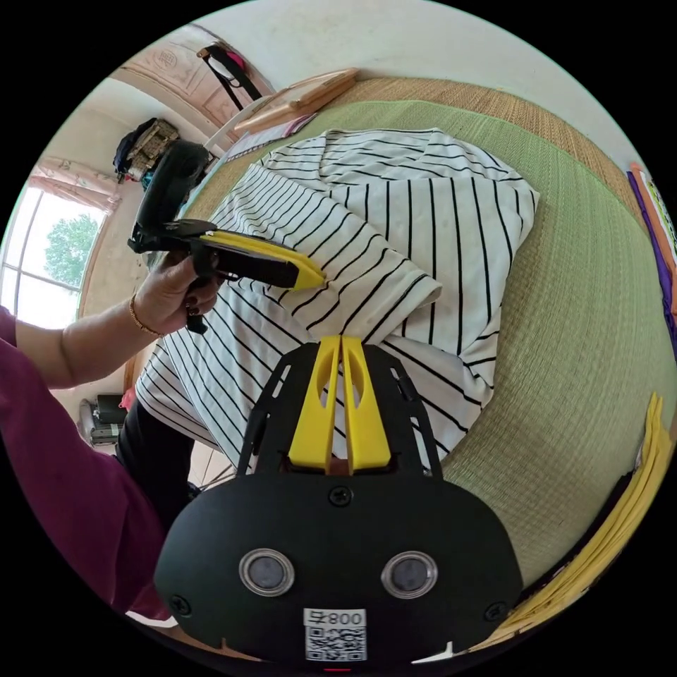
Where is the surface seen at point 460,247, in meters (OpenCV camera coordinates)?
(0.125, -0.100, 0.170)

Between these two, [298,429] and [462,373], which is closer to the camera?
[298,429]

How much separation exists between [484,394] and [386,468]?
148 millimetres

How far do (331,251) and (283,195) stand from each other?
17.9 cm

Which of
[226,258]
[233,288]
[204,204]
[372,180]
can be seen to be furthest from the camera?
[204,204]

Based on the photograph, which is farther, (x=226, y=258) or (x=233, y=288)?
(x=233, y=288)

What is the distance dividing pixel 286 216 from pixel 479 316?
11.46 inches

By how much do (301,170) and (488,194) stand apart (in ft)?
1.06

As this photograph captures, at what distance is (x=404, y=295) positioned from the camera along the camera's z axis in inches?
7.10

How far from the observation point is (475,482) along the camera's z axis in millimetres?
142

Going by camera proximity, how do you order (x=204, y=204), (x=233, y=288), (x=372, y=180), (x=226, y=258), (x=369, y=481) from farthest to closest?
(x=204, y=204) → (x=233, y=288) → (x=372, y=180) → (x=226, y=258) → (x=369, y=481)

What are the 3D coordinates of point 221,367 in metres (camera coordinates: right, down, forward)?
(-0.192, 0.038, 0.283)

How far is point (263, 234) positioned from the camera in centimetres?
26.7

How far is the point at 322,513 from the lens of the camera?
0.04 meters

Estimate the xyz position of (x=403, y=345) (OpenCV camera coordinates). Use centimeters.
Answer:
(6.1, 0.3, 18.9)

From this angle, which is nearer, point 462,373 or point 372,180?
point 462,373

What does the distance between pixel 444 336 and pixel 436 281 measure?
5.2cm

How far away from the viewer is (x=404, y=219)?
196 millimetres

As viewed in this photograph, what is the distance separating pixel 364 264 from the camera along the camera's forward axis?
0.20 m

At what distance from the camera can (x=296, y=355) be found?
10.0 centimetres

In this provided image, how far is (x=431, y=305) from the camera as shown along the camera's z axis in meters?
0.18

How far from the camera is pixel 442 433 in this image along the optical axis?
162 millimetres

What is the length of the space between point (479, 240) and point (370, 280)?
5.07 inches
